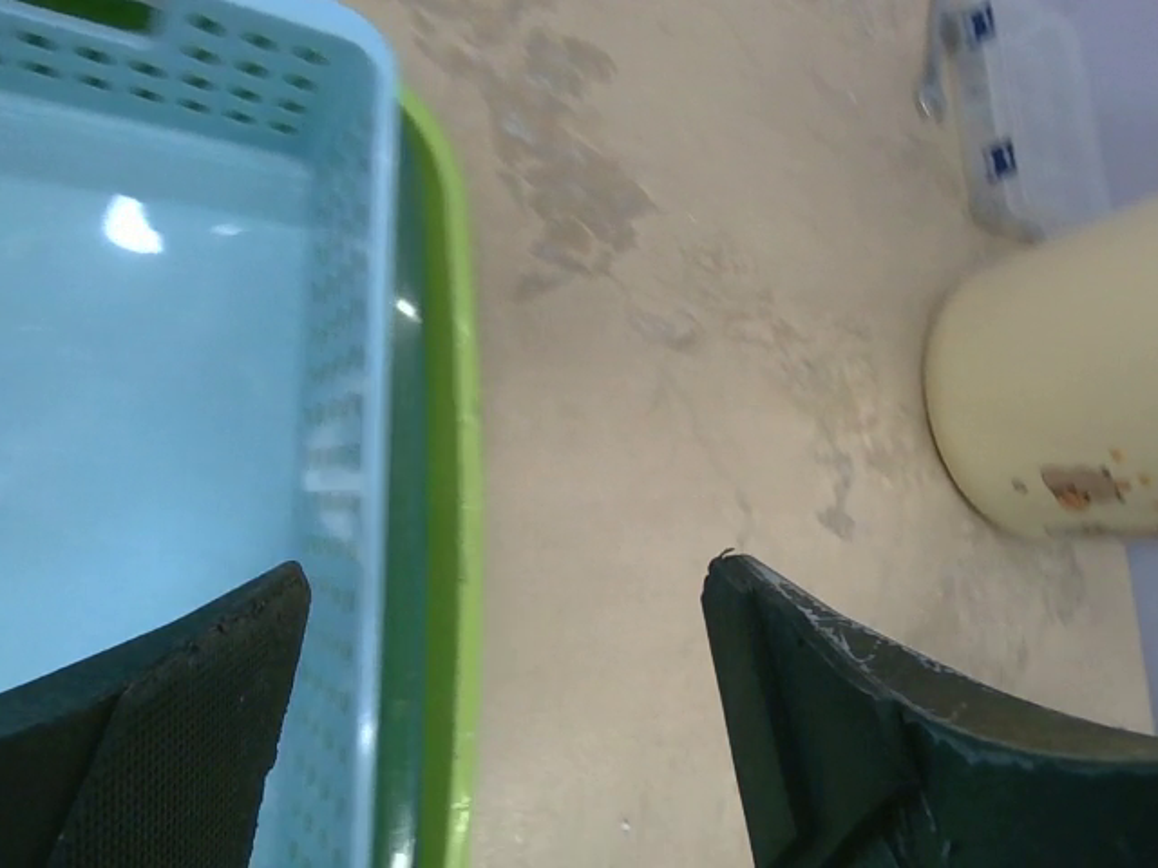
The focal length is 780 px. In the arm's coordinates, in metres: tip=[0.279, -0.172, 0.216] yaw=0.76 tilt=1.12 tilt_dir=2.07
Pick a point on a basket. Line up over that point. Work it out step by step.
Basket: at (87, 190)
Where the gripper would land: (382, 588)
Gap right in the picture ≈ -0.093 m
Gap up in the picture ≈ 0.136 m
Picture right, in the arm's axes = (cos(yaw), sin(yaw)) = (cos(0.76), sin(0.76)) = (0.725, 0.689)
Picture up, in the arm's axes = (-sin(yaw), cos(yaw)) = (-0.689, 0.725)
Move = gap right × picture right + gap up × picture up = -0.093 × (0.725, 0.689) + 0.136 × (-0.689, 0.725) = (-0.161, 0.035) m
Target = tip + move = (0.279, -0.172) + (-0.161, 0.035) = (0.118, -0.137) m
Distance to move = √((-0.161)² + 0.035²) = 0.165 m
Already lined up (within 0.02 m)? 0.165 ≥ 0.02, so no
